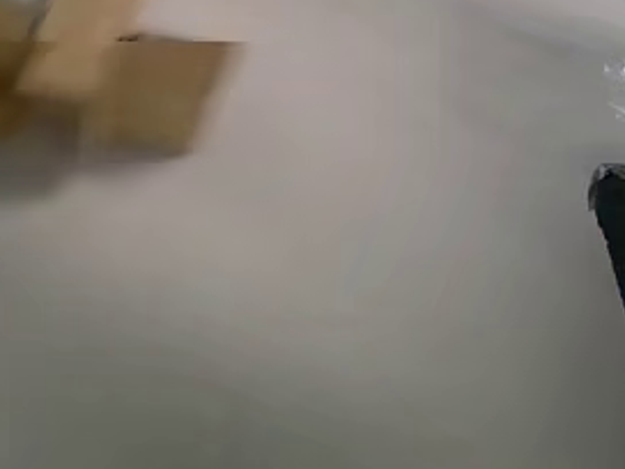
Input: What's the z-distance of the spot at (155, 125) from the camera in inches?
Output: 8.6in
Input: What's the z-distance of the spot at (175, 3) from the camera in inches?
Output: 10.3in
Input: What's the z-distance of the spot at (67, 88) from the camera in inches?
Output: 7.5in
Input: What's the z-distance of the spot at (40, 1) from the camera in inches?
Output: 7.6in
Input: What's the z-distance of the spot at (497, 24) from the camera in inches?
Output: 11.9in
